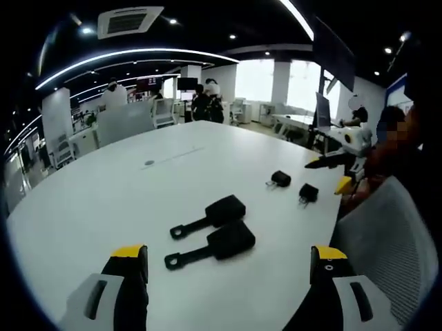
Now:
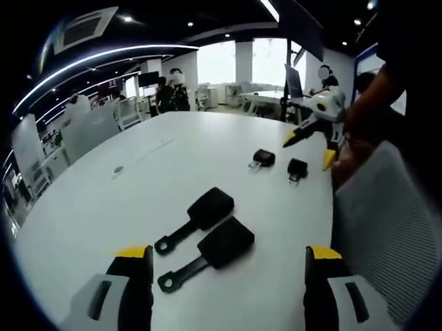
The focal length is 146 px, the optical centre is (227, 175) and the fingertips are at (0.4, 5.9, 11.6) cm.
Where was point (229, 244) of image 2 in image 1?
[233, 240]
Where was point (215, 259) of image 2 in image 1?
[218, 251]
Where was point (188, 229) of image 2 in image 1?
[202, 223]
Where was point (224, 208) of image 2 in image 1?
[236, 213]
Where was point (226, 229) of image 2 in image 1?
[233, 230]
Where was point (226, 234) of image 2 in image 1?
[233, 233]
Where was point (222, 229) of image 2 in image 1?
[229, 229]
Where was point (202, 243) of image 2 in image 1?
[210, 236]
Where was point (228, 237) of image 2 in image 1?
[234, 236]
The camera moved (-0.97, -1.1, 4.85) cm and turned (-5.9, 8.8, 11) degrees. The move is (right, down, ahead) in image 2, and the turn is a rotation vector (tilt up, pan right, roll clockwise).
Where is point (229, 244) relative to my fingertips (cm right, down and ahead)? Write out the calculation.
In image 1: (233, 240)
Lens distortion: small
Corrected for the turn = (233, 240) rotated by (5.9, -8.8, -11) degrees = (221, 223)
Shift in y = 223 − 244 = -21 px
Pixels from centre = 223 − 175 = 48 px
Depth = (focal length × move down − pixels from centre × move ahead) ÷ shift = (146 × (-1.1) − 48 × 4.85) ÷ (-21) = (-160.6 − 232.8) ÷ (-21) = -393.4 ÷ (-21) = 18.7 cm
Right of the camera ≈ 0.3 cm
Down from the camera ≈ 9.5 cm
From the fingertips = (right, down, depth) − fingertips = (0.3, 9.5, 18.7) − (0.4, 5.9, 11.6) = (-0.1, 3.6, 7.1) cm
If I closed now, would that point be between the fingertips? no
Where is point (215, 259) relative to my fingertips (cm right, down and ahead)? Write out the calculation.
In image 1: (218, 251)
Lens distortion: too large to triangulate
Depth ≈ 17.1 cm
Right of the camera ≈ -1.7 cm
Down from the camera ≈ 11.2 cm
From the fingertips = (right, down, depth) − fingertips = (-1.7, 11.2, 17.1) − (0.4, 5.9, 11.6) = (-2.1, 5.3, 5.5) cm
If I closed now, would that point be between the fingertips? no
